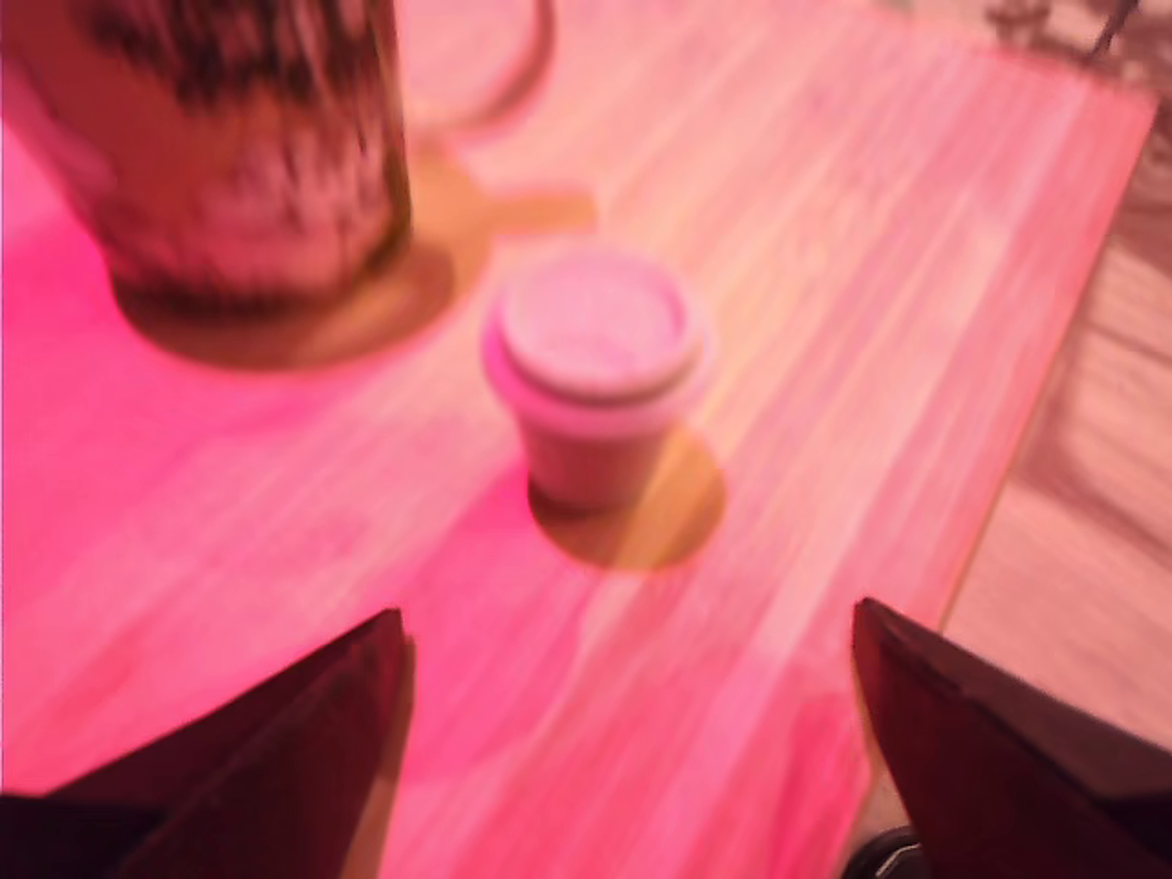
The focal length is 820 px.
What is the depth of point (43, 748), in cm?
12.6
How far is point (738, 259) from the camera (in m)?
0.191
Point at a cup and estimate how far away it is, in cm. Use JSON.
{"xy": [599, 352], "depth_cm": 12.1}
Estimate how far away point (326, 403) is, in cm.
16.4
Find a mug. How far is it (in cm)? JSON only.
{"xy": [217, 138], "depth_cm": 13.7}
